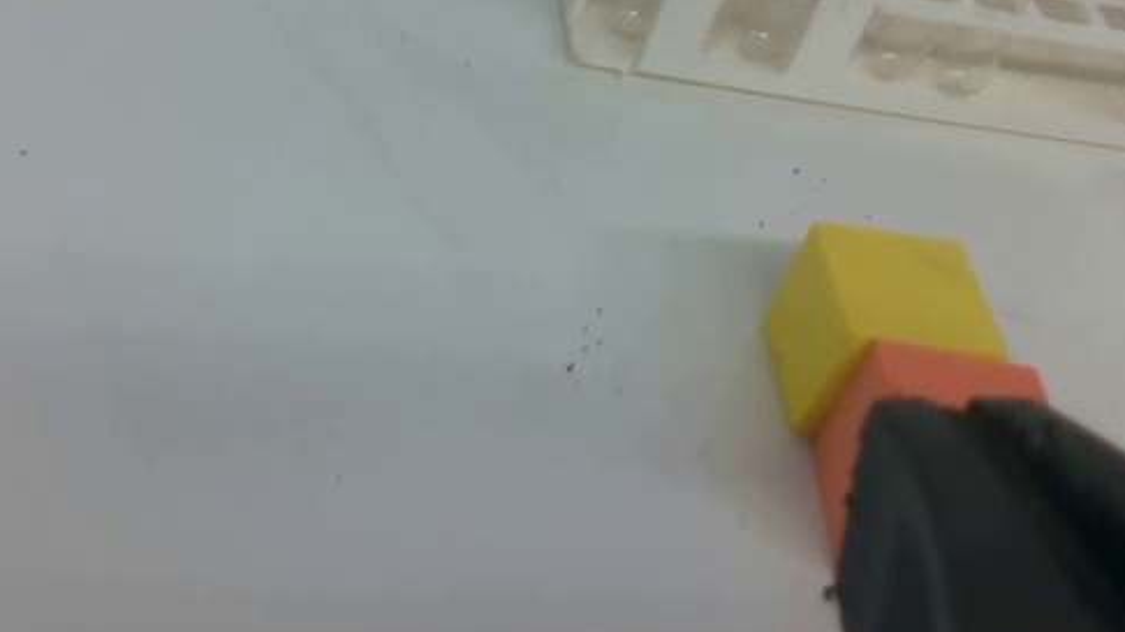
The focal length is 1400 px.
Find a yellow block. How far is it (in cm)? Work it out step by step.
Position in the image: (862, 285)
Endpoints: (771, 347), (969, 268)
Apparent size = √((969 - 771)² + (347 - 268)²) = 213 px
True size ≈ 4.3 cm
Depth = focal length × true size / apparent size = 1400 × 4.3 / 213 = 28.3 cm
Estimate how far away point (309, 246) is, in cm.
31.6
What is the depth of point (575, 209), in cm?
33.9
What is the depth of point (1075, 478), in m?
0.097
